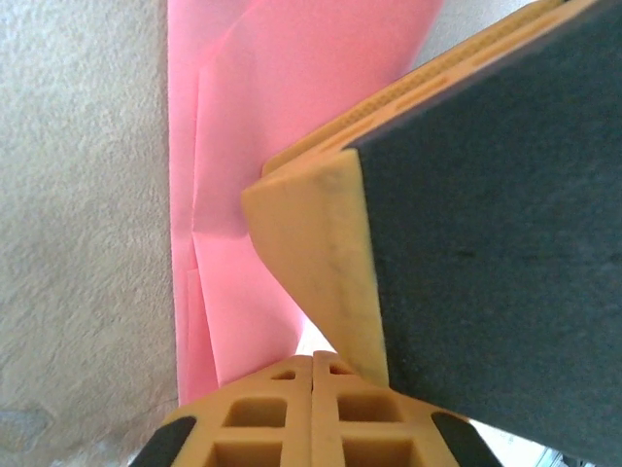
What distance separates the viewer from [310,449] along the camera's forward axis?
0.056 m

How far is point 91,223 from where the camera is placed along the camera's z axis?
68 mm

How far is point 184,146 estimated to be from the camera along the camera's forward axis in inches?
2.89

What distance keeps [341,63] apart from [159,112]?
1.77 inches

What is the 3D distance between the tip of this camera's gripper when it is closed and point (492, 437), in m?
0.169

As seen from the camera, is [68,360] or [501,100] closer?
[501,100]

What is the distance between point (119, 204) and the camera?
69mm

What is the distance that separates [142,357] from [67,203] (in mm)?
35

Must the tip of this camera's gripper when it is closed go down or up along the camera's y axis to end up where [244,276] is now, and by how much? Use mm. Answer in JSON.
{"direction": "up", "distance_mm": 24}

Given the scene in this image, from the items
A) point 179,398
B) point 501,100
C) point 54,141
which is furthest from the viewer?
point 179,398

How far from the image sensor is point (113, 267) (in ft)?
0.234

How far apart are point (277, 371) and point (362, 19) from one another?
0.084 metres

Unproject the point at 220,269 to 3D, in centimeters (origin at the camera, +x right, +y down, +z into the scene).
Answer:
(-1.9, 0.8, 8.1)

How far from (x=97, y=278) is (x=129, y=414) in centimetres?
3.2

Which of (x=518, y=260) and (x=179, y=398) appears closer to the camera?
(x=518, y=260)

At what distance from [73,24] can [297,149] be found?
4.3cm

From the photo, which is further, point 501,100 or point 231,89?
point 231,89

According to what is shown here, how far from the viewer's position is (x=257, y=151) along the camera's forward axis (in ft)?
0.268

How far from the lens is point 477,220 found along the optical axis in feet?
0.132

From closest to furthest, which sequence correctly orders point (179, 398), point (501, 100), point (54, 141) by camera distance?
point (501, 100), point (54, 141), point (179, 398)

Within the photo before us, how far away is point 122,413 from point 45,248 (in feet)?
0.128

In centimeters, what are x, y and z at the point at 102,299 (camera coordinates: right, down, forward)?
(-3.9, 1.3, 7.2)

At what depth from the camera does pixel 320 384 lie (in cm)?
7.3

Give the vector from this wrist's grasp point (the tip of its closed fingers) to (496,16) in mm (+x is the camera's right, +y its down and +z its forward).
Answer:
(60, -103, 27)

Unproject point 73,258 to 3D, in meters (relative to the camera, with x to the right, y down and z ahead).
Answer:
(-0.042, 0.005, 0.067)

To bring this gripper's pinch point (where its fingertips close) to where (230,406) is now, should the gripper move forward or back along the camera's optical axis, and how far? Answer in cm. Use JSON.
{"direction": "back", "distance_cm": 2.5}

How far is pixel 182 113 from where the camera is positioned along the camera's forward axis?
0.072 meters
